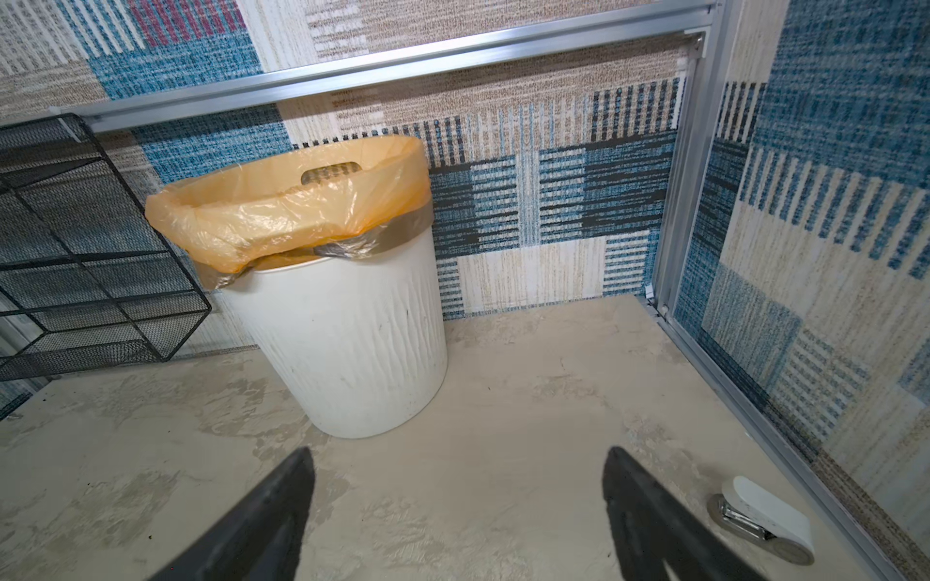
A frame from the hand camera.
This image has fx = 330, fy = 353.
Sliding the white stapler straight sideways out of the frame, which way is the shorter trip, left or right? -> right
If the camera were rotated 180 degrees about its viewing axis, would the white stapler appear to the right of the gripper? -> no
